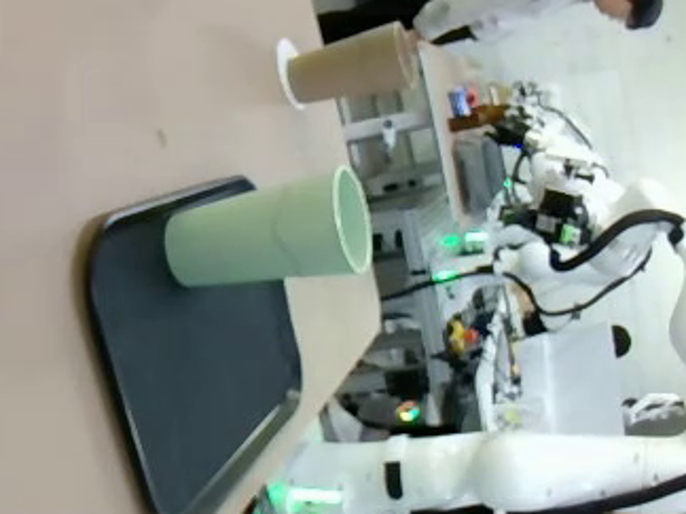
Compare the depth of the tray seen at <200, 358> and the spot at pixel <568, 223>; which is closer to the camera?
tray seen at <200, 358>
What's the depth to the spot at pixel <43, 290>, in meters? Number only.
0.484
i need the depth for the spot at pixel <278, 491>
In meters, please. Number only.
1.093
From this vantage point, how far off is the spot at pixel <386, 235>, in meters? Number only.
2.745
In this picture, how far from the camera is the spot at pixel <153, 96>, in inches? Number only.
26.1
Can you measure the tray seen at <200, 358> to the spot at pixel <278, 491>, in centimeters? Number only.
50.1
